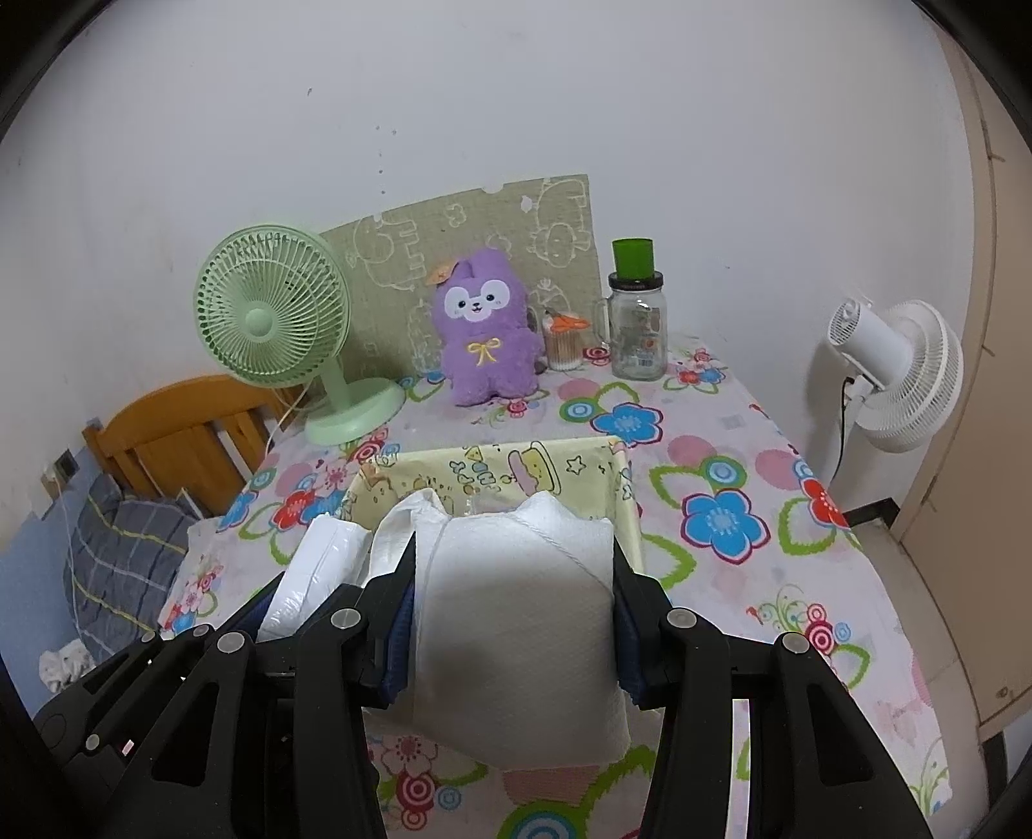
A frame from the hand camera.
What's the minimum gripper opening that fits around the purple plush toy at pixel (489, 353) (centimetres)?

12.2 centimetres

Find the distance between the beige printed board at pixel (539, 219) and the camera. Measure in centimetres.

It's roughly 52.2 centimetres from the lens.

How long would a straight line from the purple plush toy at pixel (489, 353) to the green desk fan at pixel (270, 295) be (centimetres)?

About 28.4 centimetres apart.

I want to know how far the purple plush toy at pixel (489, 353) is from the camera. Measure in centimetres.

Close to 50.5 centimetres.

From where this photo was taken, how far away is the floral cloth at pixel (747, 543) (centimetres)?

I'd estimate 27.6 centimetres.

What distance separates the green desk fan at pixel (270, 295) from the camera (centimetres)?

Around 36.4 centimetres.

